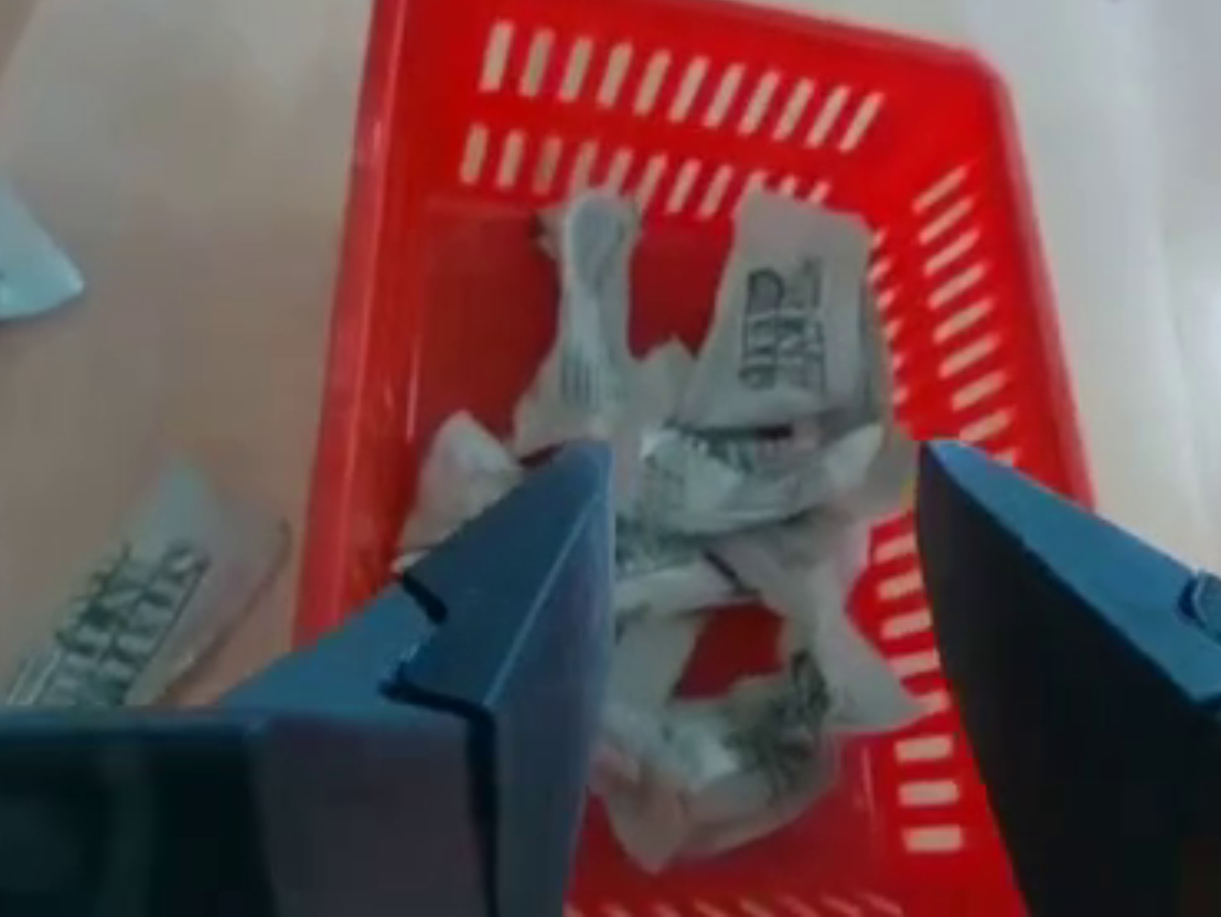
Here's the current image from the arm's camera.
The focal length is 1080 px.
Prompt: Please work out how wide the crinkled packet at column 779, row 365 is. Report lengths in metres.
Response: around 0.029 m

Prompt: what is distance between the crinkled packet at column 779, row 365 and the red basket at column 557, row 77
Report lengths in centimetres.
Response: around 6.5 cm

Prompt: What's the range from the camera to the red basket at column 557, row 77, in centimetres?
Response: around 19.1 cm

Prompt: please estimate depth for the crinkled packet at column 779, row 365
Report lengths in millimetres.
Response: around 197 mm

